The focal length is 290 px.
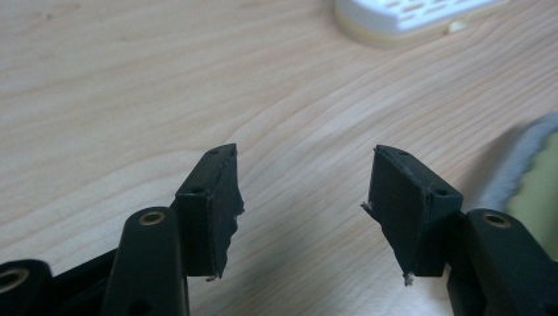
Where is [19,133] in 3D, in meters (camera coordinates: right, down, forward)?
(-0.144, -0.014, 0.156)

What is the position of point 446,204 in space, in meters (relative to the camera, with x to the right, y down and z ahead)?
(0.043, 0.012, 0.072)

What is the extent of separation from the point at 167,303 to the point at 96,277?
3.0 centimetres

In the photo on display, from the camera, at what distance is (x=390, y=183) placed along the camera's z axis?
3.57 inches

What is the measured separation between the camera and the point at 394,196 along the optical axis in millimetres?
88

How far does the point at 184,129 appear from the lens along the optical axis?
0.164 m

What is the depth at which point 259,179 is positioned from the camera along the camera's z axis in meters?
0.151

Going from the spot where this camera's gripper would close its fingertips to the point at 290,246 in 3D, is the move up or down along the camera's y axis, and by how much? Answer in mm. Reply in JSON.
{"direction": "down", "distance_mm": 34}

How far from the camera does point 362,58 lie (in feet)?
0.663

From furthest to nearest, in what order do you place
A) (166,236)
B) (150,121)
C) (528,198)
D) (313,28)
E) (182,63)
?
(313,28) → (182,63) → (150,121) → (528,198) → (166,236)

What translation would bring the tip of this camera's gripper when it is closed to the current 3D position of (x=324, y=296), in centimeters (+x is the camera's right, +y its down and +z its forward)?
(1.0, 5.3, 1.2)

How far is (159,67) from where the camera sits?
0.187 m

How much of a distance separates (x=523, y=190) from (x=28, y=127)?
255mm

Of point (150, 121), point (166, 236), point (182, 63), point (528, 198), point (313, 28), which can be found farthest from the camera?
point (313, 28)

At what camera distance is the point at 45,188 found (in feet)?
0.466

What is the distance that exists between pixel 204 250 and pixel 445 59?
216mm

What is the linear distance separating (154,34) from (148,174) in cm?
11.3

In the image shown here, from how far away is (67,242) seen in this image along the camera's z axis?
5.11 inches

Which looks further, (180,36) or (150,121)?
(180,36)

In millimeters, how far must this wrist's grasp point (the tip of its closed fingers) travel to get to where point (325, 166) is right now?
47

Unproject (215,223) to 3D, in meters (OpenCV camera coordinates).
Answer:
(-0.017, 0.017, 0.076)

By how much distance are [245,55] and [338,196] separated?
0.116m

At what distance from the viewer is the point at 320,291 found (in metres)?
0.126

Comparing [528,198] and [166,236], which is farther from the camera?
[528,198]

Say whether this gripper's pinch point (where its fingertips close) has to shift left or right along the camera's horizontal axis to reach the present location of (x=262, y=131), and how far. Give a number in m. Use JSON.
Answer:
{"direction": "left", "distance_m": 0.019}

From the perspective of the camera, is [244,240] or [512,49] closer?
[244,240]

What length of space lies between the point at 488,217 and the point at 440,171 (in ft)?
0.321
